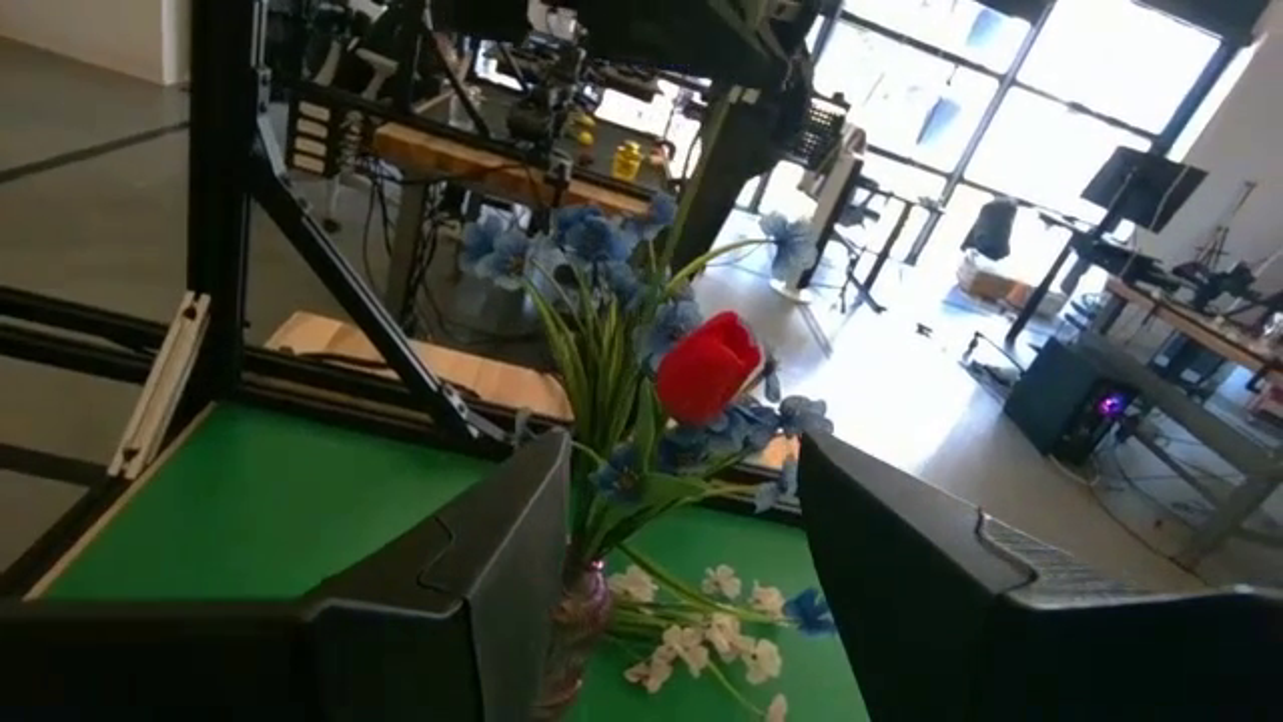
> Determine the length of the red tulip. Report lengths in inches. Just the number.
1.8
> Tell me the width of the red tulip in the real world. Report lengths in inches. Just the number.
1.2
> Estimate the camera's range to the red tulip. Report lengths in inches. Just the number.
9.5
